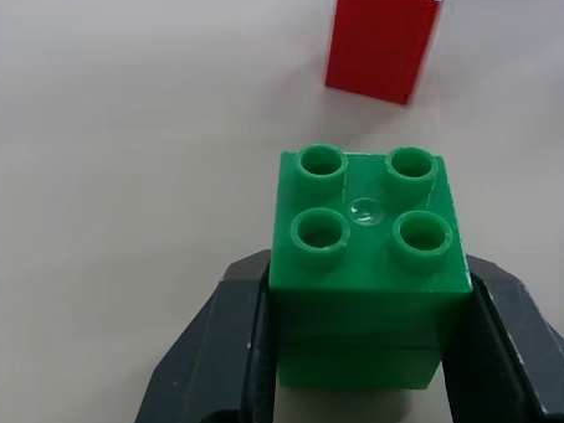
> What distance is the point at (209, 305) from the camera at?
~2.9 inches
> What distance is the point at (311, 62) from the camera at?
~7.4 inches
> What distance is the point at (395, 124) from the camera at?
~6.6 inches
> What distance is the point at (396, 329) from the camera at?
~3.2 inches
> What distance is the point at (328, 403) from the camera at?
~3.6 inches
> What distance is the point at (333, 200) from the camera at?
~3.4 inches
> How distant is the point at (328, 403) from the point at (383, 39)?
~4.6 inches
